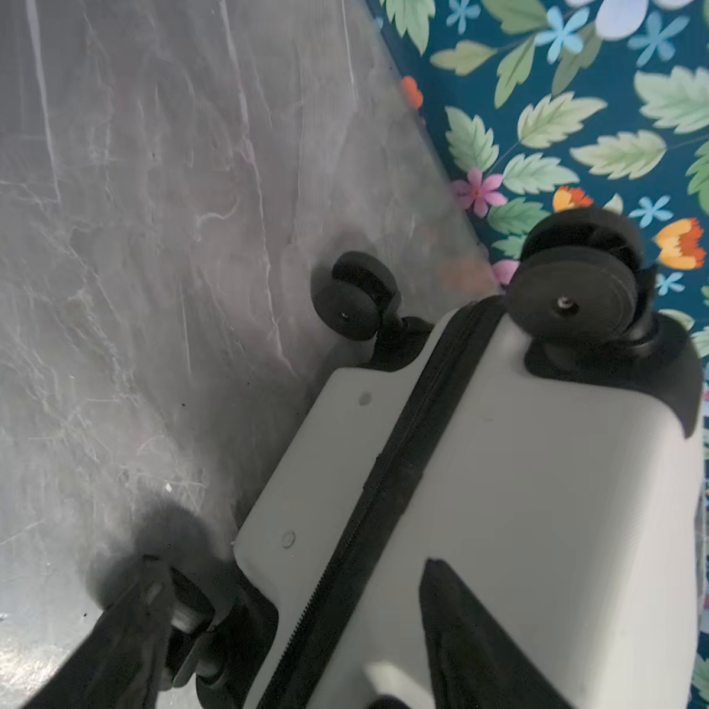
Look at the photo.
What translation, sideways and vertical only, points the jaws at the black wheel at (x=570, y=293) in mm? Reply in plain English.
To center the black wheel at (x=570, y=293) on the tool axis, the gripper moves 129 millimetres right and 27 millimetres up.
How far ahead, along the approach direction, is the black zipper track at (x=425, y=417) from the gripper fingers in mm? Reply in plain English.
In the pointing direction, the distance still to close between the jaws and the black zipper track at (x=425, y=417) is 127 millimetres.
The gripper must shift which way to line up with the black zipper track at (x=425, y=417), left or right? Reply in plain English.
The black zipper track at (x=425, y=417) lies to the gripper's right.
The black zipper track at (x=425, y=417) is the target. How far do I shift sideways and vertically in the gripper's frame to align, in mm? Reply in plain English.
To line the gripper up with the black zipper track at (x=425, y=417) in its own frame, it should move 70 millimetres right and 45 millimetres down.
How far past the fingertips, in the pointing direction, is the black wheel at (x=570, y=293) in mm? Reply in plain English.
The axial distance from the jaws to the black wheel at (x=570, y=293) is 119 millimetres.
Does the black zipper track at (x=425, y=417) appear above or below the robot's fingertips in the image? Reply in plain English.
The black zipper track at (x=425, y=417) appears above the robot's fingertips in the image.
